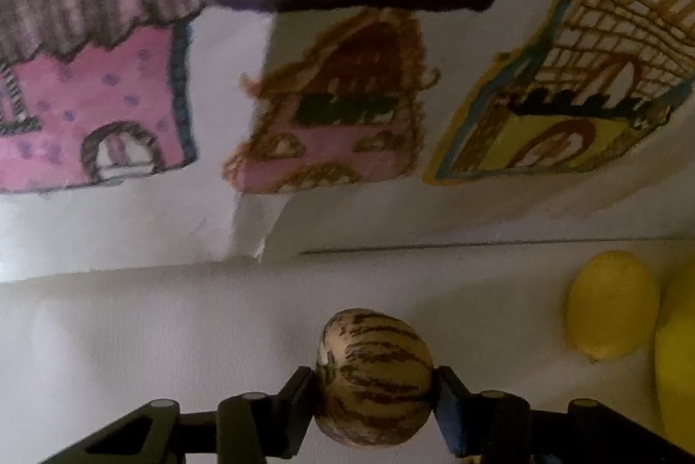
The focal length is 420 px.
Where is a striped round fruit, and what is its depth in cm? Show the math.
Pixel: (374, 367)
Endpoints: (374, 311), (374, 446)
Apparent size = 446 - 311 = 135 px
True size ≈ 4.6 cm
Depth = focal length × true size / apparent size = 420 × 4.6 / 135 = 14.3 cm
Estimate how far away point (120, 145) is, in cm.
8.5
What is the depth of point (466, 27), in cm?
7.2
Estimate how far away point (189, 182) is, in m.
0.10
